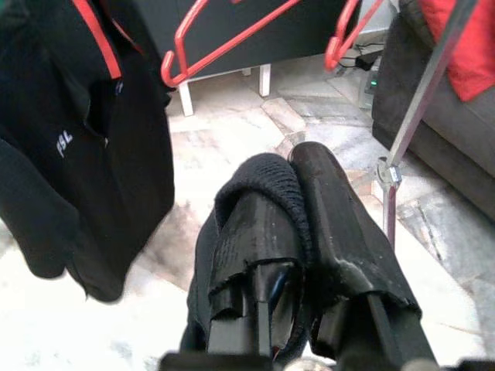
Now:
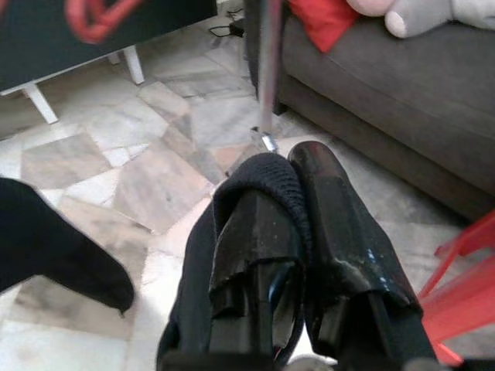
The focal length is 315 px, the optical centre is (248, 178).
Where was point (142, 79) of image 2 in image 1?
[267, 93]
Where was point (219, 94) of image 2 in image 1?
[335, 120]
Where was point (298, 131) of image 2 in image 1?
[409, 170]
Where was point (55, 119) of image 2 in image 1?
[191, 113]
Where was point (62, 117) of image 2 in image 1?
[196, 113]
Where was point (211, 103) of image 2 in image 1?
[326, 126]
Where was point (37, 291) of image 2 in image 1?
[156, 247]
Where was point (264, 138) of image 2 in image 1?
[391, 169]
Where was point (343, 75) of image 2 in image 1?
[479, 126]
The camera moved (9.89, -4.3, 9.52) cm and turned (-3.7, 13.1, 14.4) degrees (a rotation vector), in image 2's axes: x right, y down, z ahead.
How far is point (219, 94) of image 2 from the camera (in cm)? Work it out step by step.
Match in image 1: (335, 120)
Lens distortion: small
Without the rotation = (335, 120) rotated by (3.7, -13.1, -14.4) degrees = (243, 90)
Shift in x = 243 - 219 = 24 px
Pixels from centre = 243 - 248 = -5 px
Depth = (focal length * move right - pixels from centre * move ahead) / shift = (315 * 9.89 - (-5) * 9.52) / 24 = (3115.35 - (-47.6)) / 24 = 3162.95 / 24 = 131.8 cm
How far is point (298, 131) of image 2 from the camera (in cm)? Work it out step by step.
Match in image 1: (409, 170)
Lens distortion: small
Without the rotation = (409, 170) rotated by (3.7, -13.1, -14.4) degrees = (319, 123)
Shift in x = 319 - 298 = 21 px
Pixels from centre = 319 - 248 = 71 px
Depth = (focal length * move right - pixels from centre * move ahead) / shift = (315 * 9.89 - 71 * 9.52) / 21 = (3115.35 - 675.92) / 21 = 2439.43 / 21 = 116.2 cm
